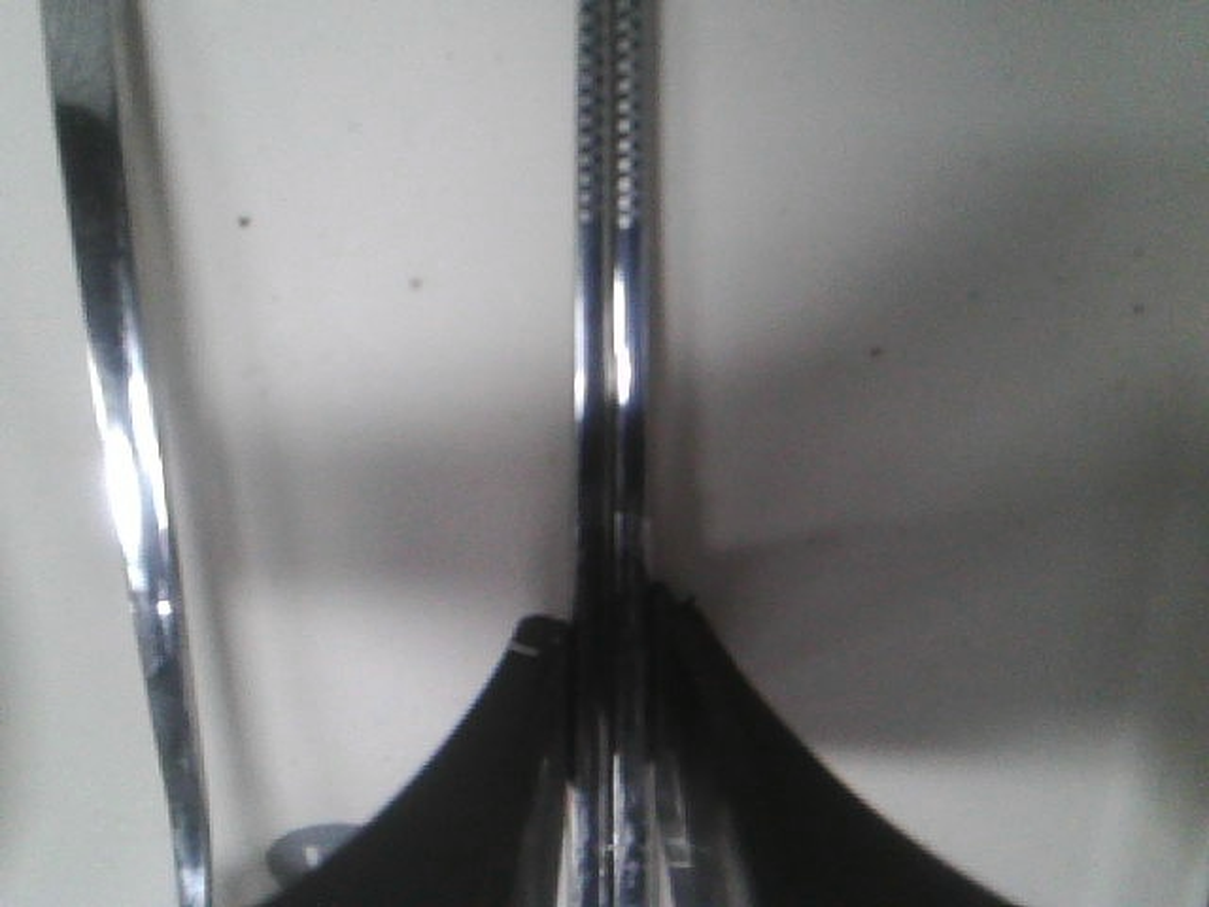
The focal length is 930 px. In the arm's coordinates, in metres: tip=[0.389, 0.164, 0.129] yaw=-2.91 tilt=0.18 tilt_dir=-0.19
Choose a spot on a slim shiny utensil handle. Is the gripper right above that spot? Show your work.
Slim shiny utensil handle: pixel (85, 42)
Spot straight below the gripper: (627, 671)
Gap right in the picture ≈ -0.059 m
Gap up in the picture ≈ 0.078 m
Picture right, in the arm's axes = (cos(yaw), sin(yaw)) = (cos(-2.91), sin(-2.91)) = (-0.973, -0.230)
Picture up, in the arm's axes = (-sin(yaw), cos(yaw)) = (0.230, -0.973)
Move = gap right * picture right + gap up * picture up = -0.059 * (-0.973, -0.230) + 0.078 * (0.230, -0.973) = (0.075, -0.062) m
New position = tip + move = (0.389, 0.164) + (0.075, -0.062) = (0.464, 0.102) m
Distance to move = sqrt(0.075^2 + (-0.062)^2) = 0.097 m
Lined up (within 0.02 m)? 0.097 >= 0.02, so no
